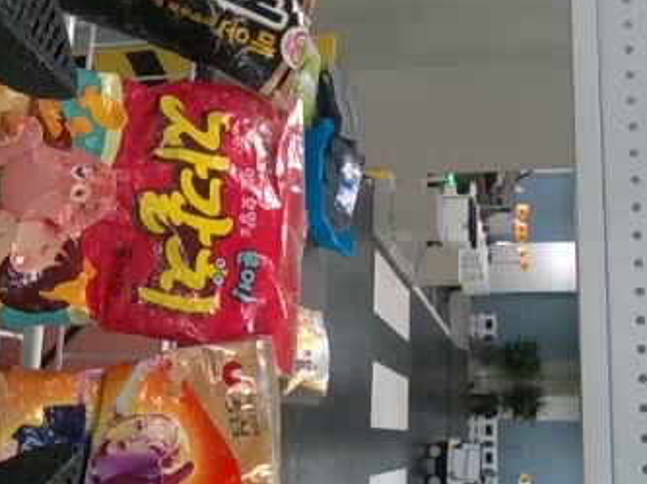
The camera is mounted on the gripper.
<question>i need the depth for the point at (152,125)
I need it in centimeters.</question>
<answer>It's about 42.9cm away.</answer>
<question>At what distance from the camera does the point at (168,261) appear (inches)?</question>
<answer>Close to 16.3in.</answer>
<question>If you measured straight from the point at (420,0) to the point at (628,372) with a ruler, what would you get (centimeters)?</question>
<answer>Looks like 150.2cm.</answer>
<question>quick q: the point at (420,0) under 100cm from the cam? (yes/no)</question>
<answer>no</answer>
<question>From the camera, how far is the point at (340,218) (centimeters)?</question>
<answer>Approximately 177.1cm.</answer>
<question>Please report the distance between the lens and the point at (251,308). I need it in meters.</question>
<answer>About 0.437m.</answer>
